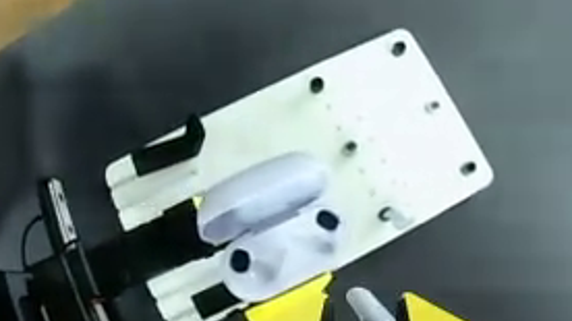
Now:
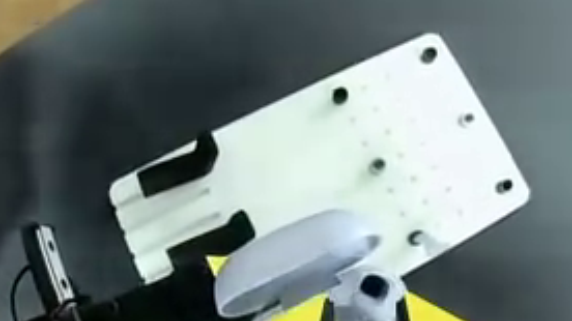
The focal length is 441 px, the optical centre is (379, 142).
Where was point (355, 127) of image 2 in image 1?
[330, 113]
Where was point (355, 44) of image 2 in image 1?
[332, 38]
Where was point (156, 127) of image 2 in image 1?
[147, 117]
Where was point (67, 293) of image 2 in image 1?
[72, 235]
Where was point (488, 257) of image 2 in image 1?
[454, 234]
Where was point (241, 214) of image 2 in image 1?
hidden
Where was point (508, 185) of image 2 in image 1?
[472, 167]
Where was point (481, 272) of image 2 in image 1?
[448, 248]
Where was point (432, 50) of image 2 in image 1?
[401, 44]
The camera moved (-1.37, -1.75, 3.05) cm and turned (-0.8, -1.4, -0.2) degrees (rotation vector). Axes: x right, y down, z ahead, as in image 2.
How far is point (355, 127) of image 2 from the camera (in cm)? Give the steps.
In image 1: (330, 113)
Lens distortion: small
Without the rotation = (330, 113) rotated by (0.8, 1.4, 0.2) degrees = (341, 107)
Shift in y = 107 - 127 = -20 px
Pixels from centre = 107 - 142 = -35 px
Depth = (focal length * move down - pixels from centre * move ahead) / shift = (441 * (-1.75) - (-35) * 3.05) / (-20) = (-771.75 - (-106.75)) / (-20) = -665 / (-20) = 33.2 cm
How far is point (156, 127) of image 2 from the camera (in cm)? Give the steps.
In image 1: (147, 117)
Lens distortion: too large to triangulate
Depth: about 32.1 cm
